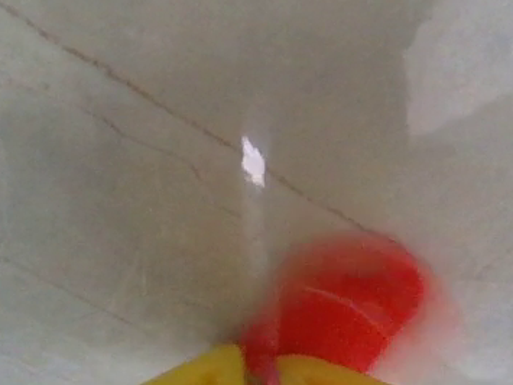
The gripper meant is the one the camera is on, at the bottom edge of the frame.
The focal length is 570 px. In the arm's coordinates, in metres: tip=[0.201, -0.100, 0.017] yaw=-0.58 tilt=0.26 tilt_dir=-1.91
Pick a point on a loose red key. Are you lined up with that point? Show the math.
Loose red key: at (354, 307)
Spot straight below the gripper: (261, 347)
Gap right in the picture ~ 0.014 m
Gap up in the picture ~ 0.012 m
Picture right, in the arm's axes = (cos(yaw), sin(yaw)) = (cos(-0.58), sin(-0.58)) = (0.836, -0.548)
Picture up, in the arm's axes = (-sin(yaw), cos(yaw)) = (0.548, 0.836)
Move = gap right * picture right + gap up * picture up = 0.014 * (0.836, -0.548) + 0.012 * (0.548, 0.836) = (0.018, 0.002) m
Target = tip + move = (0.201, -0.100) + (0.018, 0.002) = (0.219, -0.098) m
Distance to move = sqrt(0.018**2 + 0.002**2) = 0.018 m
Lined up (within 0.02 m)? 0.018 < 0.02, so yes
